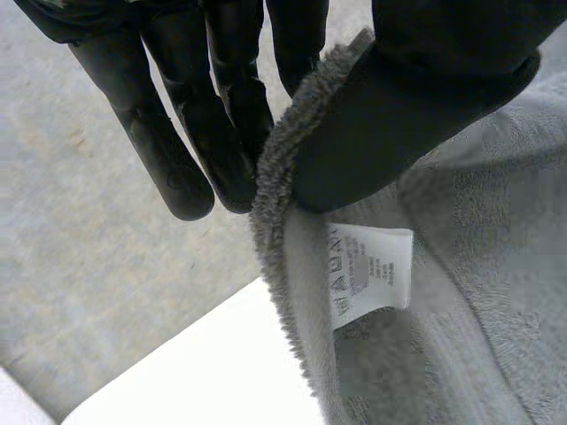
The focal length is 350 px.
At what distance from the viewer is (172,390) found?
1.745 ft

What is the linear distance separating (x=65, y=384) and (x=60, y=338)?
0.295 feet

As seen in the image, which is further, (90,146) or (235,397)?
(90,146)

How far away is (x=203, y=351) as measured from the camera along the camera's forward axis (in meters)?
0.588

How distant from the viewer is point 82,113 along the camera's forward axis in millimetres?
611

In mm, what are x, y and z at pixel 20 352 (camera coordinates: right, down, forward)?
(-470, 245, 614)

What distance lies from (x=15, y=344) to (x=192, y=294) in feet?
1.025

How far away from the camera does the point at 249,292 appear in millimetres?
704

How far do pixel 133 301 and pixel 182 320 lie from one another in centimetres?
10.3

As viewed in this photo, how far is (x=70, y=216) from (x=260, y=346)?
41.1 cm

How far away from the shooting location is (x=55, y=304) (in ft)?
2.052

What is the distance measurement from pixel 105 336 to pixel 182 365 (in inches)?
7.25

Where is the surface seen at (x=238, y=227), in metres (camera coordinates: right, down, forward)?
(-0.095, 0.026, 0.725)

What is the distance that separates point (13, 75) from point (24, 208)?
22.2 cm

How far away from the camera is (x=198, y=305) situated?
712mm

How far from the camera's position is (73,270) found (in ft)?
2.067

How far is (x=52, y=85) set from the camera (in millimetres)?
592

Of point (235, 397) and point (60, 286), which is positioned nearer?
point (235, 397)

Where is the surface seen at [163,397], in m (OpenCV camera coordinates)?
(-0.185, 0.280, 0.527)

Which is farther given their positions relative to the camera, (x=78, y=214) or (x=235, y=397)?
(x=78, y=214)

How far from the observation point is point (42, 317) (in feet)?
2.034
